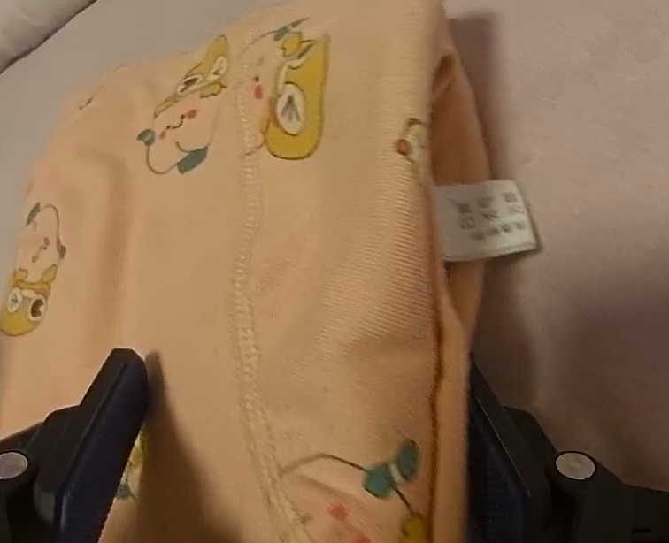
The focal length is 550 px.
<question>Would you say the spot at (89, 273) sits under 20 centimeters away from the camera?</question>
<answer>yes</answer>
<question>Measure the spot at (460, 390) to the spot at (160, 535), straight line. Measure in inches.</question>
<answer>2.7 inches</answer>
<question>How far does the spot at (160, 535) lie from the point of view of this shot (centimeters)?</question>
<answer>10.1 centimeters</answer>
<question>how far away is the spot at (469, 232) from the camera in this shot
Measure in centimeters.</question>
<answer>11.8 centimeters</answer>
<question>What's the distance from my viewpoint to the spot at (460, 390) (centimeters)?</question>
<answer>8.6 centimeters</answer>
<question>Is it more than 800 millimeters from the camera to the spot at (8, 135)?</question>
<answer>no</answer>
